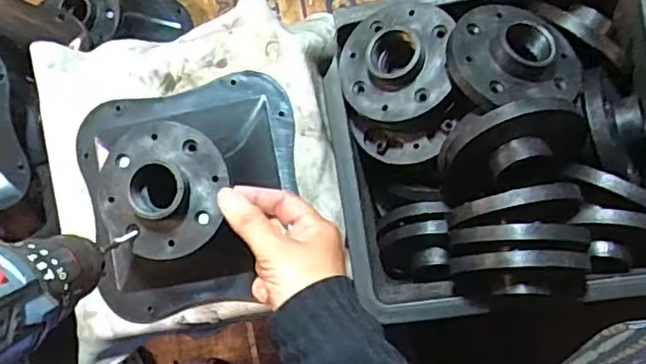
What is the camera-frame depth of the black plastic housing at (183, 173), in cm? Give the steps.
Opposite edges: (189, 90), (189, 308)
Physical size across the line of sight ≈ 16.7 cm
Size in pixels = 308 - 90 = 218 px
Focal length ≈ 590 px
Distance = focal length * physical size / size in pixels = 590 * 16.7 / 218 = 45.2 cm
